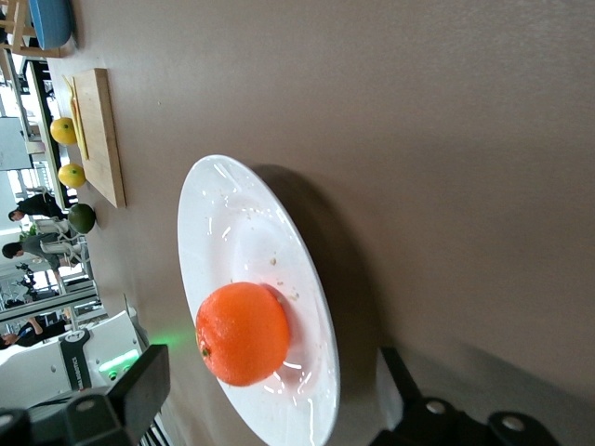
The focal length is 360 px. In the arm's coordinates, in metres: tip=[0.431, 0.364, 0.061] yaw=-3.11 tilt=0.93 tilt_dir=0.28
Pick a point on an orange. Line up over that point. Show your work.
Orange: pixel (243, 329)
Going straight down, the gripper lands at: (372, 308)
Gap right in the image ≈ -0.070 m
Gap up in the image ≈ -0.032 m
Image right, in the arm's axes = (cos(yaw), sin(yaw)) = (cos(-3.11), sin(-3.11)) = (-1.000, -0.032)
Image up, in the arm's axes = (-sin(yaw), cos(yaw)) = (0.032, -1.000)
Move = gap right · image right + gap up · image up = -0.070 · (-1.000, -0.032) + (-0.032) · (0.032, -1.000) = (0.069, 0.034) m
Target = tip + move = (0.431, 0.364) + (0.069, 0.034) = (0.500, 0.398) m
Length of the move = √(0.069² + 0.034²) = 0.077 m
Lined up to begin with (within 0.02 m)? 0.077 ≥ 0.02, so no
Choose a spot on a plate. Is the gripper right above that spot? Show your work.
Plate: pixel (238, 236)
Going straight down, the gripper lands at: (372, 308)
Gap right in the image ≈ -0.138 m
Gap up in the image ≈ 0.006 m
Image right, in the arm's axes = (cos(yaw), sin(yaw)) = (cos(-3.11), sin(-3.11)) = (-1.000, -0.032)
Image up, in the arm's axes = (-sin(yaw), cos(yaw)) = (0.032, -1.000)
Move = gap right · image right + gap up · image up = -0.138 · (-1.000, -0.032) + 0.006 · (0.032, -1.000) = (0.138, -0.002) m
Target = tip + move = (0.431, 0.364) + (0.138, -0.002) = (0.569, 0.362) m
Length of the move = √(0.138² + (-0.002)²) = 0.138 m
Lined up (within 0.02 m)? 0.138 ≥ 0.02, so no
